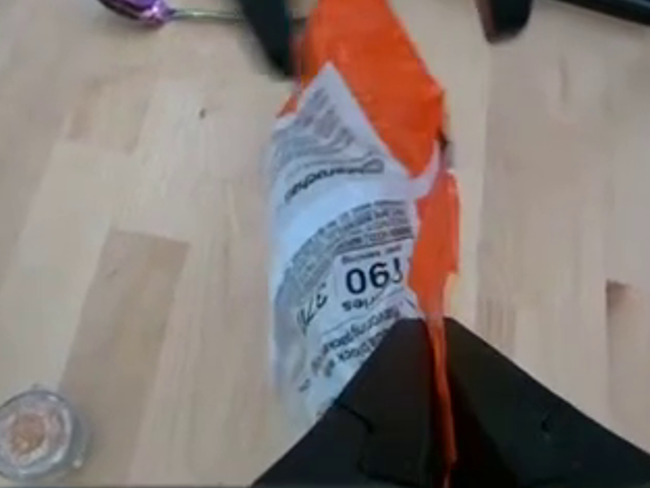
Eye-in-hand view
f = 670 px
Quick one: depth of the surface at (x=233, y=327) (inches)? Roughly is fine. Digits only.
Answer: 16
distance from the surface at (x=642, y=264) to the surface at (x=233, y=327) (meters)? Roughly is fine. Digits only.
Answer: 0.29
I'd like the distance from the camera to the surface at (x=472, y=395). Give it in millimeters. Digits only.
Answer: 77
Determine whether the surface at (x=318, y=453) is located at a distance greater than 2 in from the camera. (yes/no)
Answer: yes
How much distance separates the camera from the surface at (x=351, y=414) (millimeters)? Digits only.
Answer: 72
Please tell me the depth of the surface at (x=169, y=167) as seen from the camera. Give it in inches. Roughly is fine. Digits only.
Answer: 17
